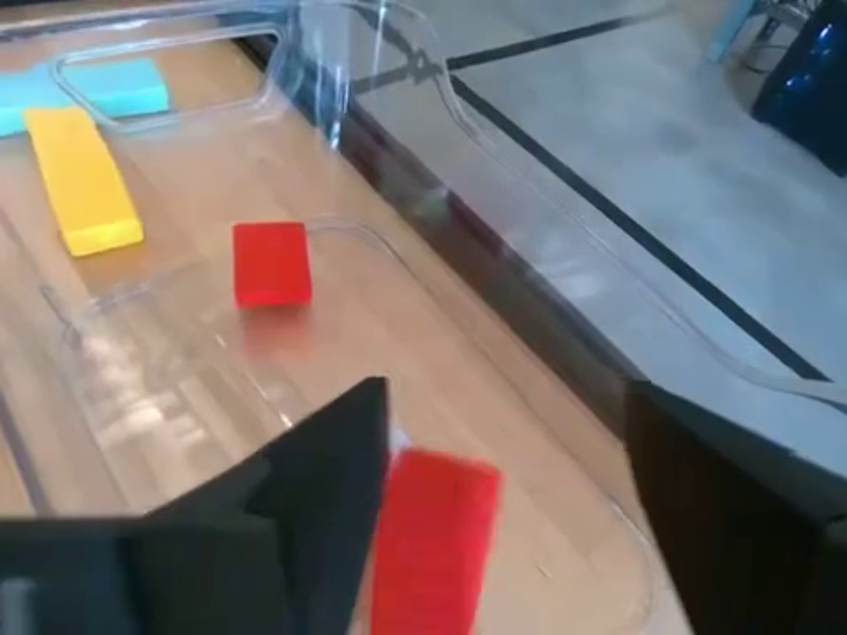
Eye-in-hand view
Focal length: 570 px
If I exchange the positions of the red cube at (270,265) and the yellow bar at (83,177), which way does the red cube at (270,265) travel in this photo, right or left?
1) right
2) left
2) left

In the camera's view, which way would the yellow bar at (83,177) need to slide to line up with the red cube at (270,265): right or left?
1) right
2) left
1) right

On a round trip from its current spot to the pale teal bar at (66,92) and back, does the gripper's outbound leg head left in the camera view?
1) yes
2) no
1) yes

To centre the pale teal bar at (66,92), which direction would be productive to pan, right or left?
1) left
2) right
1) left

